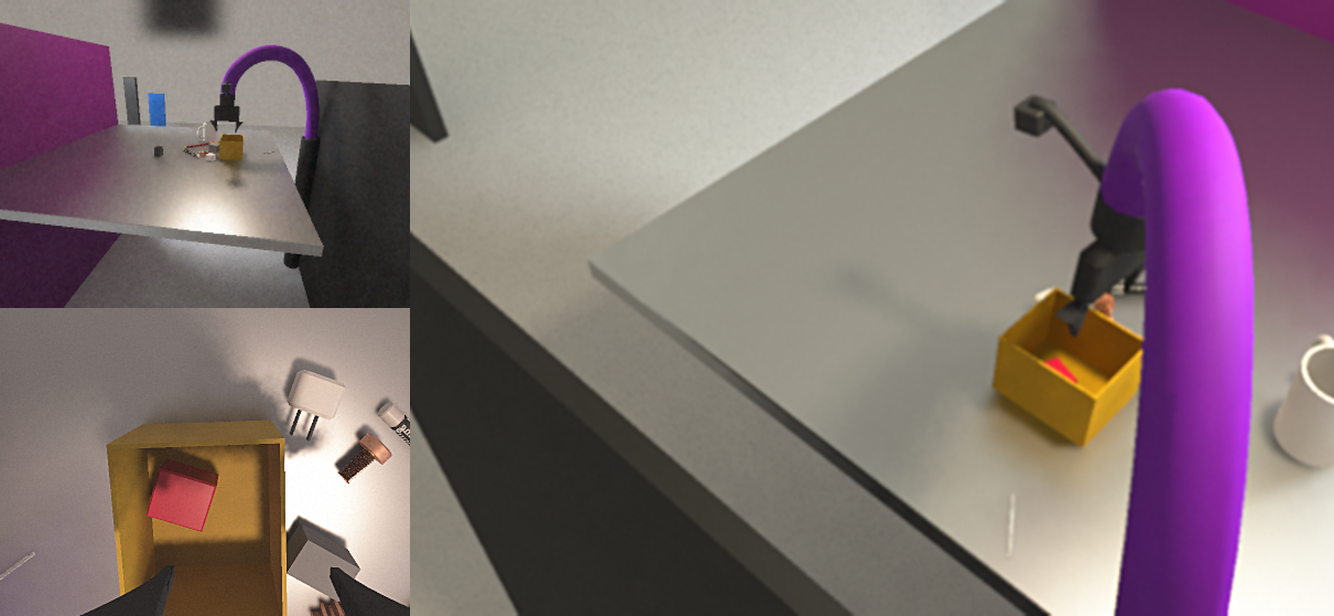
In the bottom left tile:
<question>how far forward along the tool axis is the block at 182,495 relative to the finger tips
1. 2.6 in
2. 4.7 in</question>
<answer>1</answer>
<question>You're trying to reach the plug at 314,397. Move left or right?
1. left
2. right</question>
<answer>2</answer>
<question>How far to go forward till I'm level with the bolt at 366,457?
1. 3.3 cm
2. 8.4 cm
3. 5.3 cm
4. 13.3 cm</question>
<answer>2</answer>
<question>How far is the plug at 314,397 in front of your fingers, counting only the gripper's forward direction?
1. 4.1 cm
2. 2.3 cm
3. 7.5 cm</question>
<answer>3</answer>
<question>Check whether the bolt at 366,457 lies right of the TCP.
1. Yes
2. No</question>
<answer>1</answer>
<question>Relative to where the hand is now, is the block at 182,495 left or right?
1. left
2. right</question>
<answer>1</answer>
